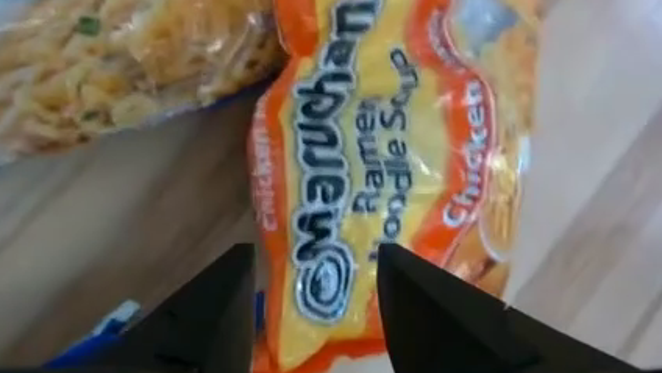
Estimate the camera's range to point (x=50, y=306). Give it in centimetres. Reply in plain English. Answer: 14.1 cm.
Give me the range from the camera to point (x=483, y=301). Give it in centimetres. Reply in plain English. Answer: Approximately 8.0 cm.
Is it point (x=367, y=110) or point (x=200, y=259) that's farther from the camera? Reply in plain English. Answer: Point (x=200, y=259), by depth.
